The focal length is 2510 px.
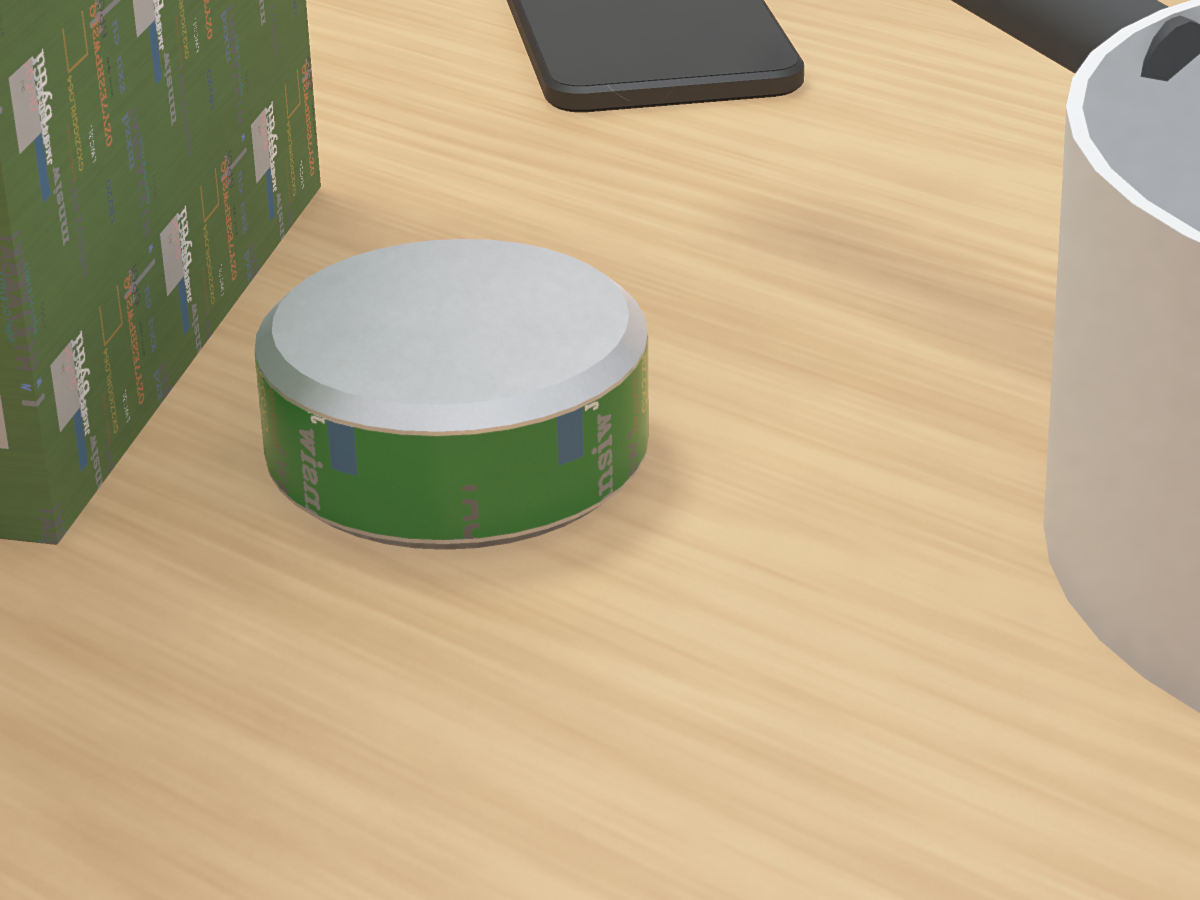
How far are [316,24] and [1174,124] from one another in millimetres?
336

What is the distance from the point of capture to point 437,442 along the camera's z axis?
1.669 ft

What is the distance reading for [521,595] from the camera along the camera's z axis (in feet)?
1.678

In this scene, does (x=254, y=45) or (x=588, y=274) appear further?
(x=254, y=45)

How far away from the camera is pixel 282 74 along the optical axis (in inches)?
25.32

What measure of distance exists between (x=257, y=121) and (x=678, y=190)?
4.70 inches

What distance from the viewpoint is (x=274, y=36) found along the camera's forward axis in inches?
24.97

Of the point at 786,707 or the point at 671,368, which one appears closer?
the point at 786,707

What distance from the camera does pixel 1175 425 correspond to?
452mm

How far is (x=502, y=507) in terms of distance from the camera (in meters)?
0.519

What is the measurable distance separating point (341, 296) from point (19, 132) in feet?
0.285

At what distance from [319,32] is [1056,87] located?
22.8cm

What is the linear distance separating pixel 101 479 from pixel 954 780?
8.03 inches

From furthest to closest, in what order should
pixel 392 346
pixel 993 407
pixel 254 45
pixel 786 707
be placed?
pixel 254 45, pixel 993 407, pixel 392 346, pixel 786 707

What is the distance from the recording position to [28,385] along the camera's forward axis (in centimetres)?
51.0

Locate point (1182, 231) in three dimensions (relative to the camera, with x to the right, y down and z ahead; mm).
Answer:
(101, -38, 435)

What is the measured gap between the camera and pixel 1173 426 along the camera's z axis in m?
0.453

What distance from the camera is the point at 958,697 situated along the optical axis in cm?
47.9

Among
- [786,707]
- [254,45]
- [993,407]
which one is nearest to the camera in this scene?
[786,707]

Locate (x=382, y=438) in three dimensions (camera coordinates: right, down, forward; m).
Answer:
(-0.044, -0.002, 0.510)

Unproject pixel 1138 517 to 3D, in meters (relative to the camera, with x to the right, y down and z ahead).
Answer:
(0.101, 0.013, 0.470)

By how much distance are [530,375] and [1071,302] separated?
0.367 feet

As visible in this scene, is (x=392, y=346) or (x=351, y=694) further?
(x=392, y=346)
